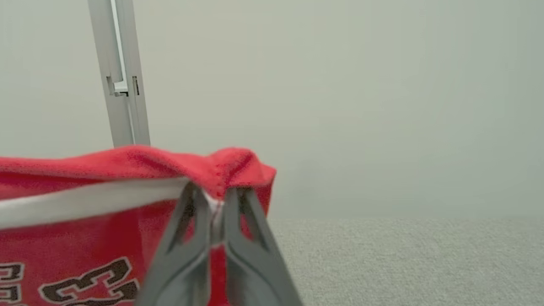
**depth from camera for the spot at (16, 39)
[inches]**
approx. 27.5 in

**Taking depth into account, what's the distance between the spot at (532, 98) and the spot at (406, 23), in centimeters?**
approx. 25.0 cm

